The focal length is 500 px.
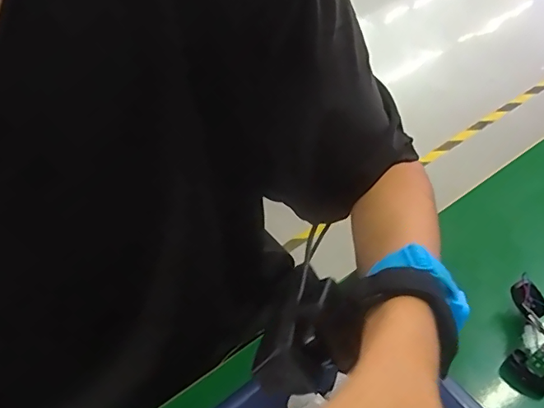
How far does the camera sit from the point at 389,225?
0.316m

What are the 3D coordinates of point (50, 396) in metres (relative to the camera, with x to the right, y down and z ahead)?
(-0.150, 0.134, 0.360)

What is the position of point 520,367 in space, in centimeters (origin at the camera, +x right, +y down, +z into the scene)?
(16.9, 11.1, 31.0)

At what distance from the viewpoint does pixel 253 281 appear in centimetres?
44.2

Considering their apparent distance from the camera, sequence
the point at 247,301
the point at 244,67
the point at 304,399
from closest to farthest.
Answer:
1. the point at 244,67
2. the point at 304,399
3. the point at 247,301

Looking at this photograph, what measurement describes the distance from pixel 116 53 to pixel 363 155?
165 mm

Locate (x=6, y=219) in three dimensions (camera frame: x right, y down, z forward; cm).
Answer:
(-15.5, 1.0, 32.3)

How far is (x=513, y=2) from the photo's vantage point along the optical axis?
7.613ft

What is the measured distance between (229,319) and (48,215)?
0.542 ft

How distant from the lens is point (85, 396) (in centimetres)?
36.5

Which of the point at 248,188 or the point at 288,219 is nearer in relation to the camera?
the point at 248,188

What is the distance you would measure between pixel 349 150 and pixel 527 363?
0.187 meters

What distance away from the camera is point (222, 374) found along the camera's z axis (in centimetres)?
44.1

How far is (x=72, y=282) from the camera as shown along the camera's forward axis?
1.130 ft

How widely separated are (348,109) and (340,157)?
37 millimetres

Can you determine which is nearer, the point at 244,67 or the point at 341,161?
the point at 244,67

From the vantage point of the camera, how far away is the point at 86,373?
0.365 metres

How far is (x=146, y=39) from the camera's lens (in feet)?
0.811

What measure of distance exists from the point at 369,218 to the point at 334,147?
2.14 inches

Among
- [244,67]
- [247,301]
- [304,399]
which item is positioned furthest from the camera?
[247,301]

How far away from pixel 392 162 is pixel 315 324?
16.3 cm

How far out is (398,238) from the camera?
12.17 inches

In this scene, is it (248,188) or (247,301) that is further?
(247,301)
